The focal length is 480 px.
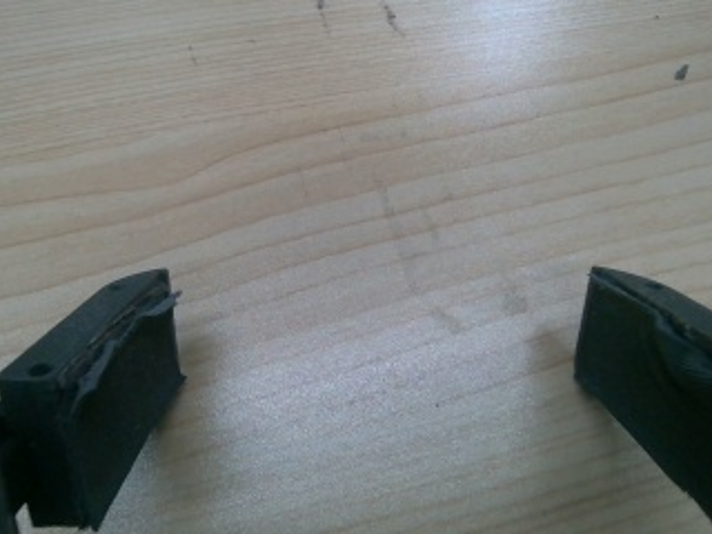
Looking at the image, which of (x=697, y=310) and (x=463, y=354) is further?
(x=463, y=354)

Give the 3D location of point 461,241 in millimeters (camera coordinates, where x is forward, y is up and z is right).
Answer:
(124, 6, 27)

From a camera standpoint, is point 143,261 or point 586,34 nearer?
point 143,261

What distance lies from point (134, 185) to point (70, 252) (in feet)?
0.078

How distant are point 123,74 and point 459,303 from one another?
4.69 inches

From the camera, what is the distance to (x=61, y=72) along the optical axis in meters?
0.142

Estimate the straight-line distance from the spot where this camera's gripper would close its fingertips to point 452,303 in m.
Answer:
0.020

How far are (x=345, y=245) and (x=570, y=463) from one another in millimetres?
69

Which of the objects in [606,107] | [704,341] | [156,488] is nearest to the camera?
[704,341]

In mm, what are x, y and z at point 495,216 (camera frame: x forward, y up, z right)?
(127, 13, 36)

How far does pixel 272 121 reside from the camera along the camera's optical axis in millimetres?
137

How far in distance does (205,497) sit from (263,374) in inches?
1.07

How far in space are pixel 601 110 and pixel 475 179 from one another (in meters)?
0.046

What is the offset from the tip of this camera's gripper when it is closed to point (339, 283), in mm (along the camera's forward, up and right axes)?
(3, 4, -7)

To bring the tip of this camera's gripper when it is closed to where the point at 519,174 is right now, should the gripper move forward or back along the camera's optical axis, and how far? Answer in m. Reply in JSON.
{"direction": "forward", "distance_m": 0.019}

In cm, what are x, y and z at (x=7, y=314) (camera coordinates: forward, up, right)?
(10.8, -1.1, -8.2)

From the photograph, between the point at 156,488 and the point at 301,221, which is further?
the point at 301,221

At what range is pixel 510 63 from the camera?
0.492ft

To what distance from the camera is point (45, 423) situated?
0.190 ft

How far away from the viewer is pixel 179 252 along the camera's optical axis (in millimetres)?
118

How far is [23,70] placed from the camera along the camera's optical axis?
0.464 feet

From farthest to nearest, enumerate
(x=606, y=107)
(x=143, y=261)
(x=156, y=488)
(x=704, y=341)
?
(x=606, y=107) → (x=143, y=261) → (x=156, y=488) → (x=704, y=341)

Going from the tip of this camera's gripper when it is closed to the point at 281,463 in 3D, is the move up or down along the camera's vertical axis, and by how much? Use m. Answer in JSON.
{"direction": "down", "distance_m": 0.034}

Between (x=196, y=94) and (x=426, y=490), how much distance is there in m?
0.121

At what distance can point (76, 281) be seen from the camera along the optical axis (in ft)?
0.371

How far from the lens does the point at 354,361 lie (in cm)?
11.0

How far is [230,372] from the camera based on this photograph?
0.107 metres
